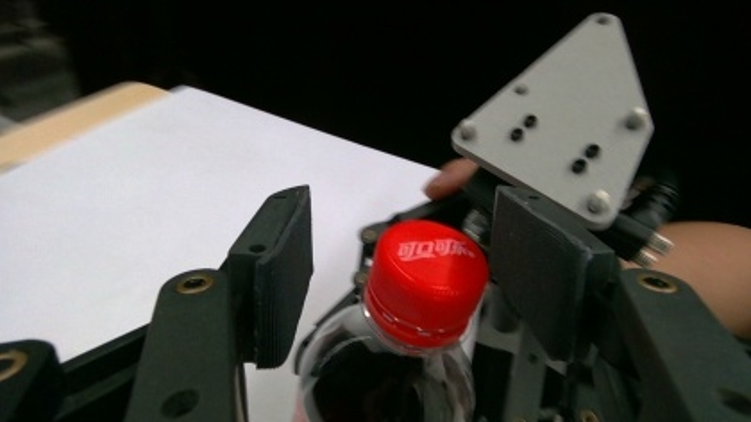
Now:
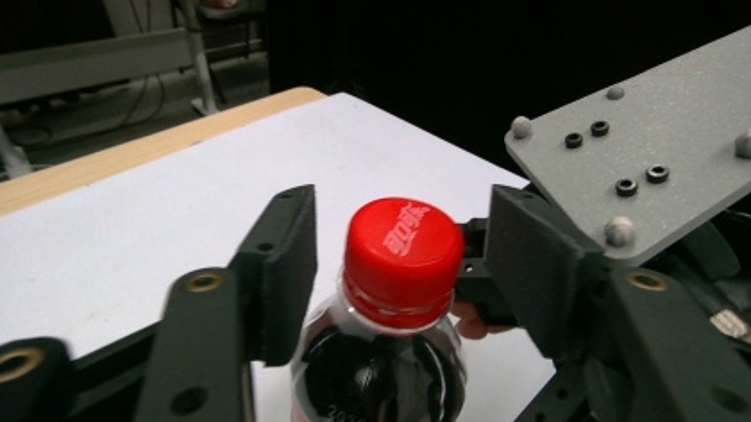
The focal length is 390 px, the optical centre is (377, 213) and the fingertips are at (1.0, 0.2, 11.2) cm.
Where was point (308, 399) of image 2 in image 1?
[316, 411]
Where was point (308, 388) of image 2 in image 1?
[316, 401]
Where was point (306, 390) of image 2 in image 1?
[314, 402]
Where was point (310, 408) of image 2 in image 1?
[318, 420]
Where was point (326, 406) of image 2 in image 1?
[337, 421]
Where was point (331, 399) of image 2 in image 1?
[344, 415]
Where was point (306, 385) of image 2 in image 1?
[314, 397]
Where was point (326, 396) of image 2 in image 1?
[339, 411]
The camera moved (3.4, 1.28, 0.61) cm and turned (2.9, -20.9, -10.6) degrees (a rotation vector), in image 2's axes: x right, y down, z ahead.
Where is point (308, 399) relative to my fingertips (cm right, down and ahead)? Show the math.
Same point in image 1: (316, 411)
Lens distortion: small
With the camera's turn undone = (316, 411) rotated by (-2.9, 20.9, 10.6) degrees = (421, 433)
Parallax in x = 421 - 308 = 113 px
Pixels from centre = 421 - 377 = 44 px
Depth = (focal length · move right - pixels from centre · move ahead) / parallax = (390 · 3.4 - 44 · 0.61) / 113 = (1326 - 26.84) / 113 = 1299.16 / 113 = 11.5 cm
Right of the camera = (x - centre x) · depth / focal length = (308 - 377) · 11.5 / 390 = -2.0 cm
Down from the camera = (y - centre y) · depth / focal length = (399 - 213) · 11.5 / 390 = 5.5 cm
From the fingertips = (right, down, depth) - fingertips = (-2.0, 5.5, 11.5) - (1.0, 0.2, 11.2) = (-3.0, 5.3, 0.3) cm
Would closing now pinch that exact spot? no
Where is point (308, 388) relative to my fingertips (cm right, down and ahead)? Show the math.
Same point in image 1: (316, 401)
Lens distortion: small
With the camera's turn undone = (316, 401) rotated by (-2.9, 20.9, 10.6) degrees = (423, 423)
Parallax in x = 423 - 308 = 115 px
Pixels from centre = 423 - 377 = 46 px
Depth = (focal length · move right - pixels from centre · move ahead) / parallax = (390 · 3.4 - 46 · 0.61) / 115 = (1326 - 28.06) / 115 = 1297.94 / 115 = 11.3 cm
Right of the camera = (x - centre x) · depth / focal length = (308 - 377) · 11.3 / 390 = -2.0 cm
Down from the camera = (y - centre y) · depth / focal length = (388 - 213) · 11.3 / 390 = 5.1 cm
From the fingertips = (right, down, depth) - fingertips = (-2.0, 5.1, 11.3) - (1.0, 0.2, 11.2) = (-3.0, 4.9, 0.1) cm
Would closing now pinch that exact spot? no
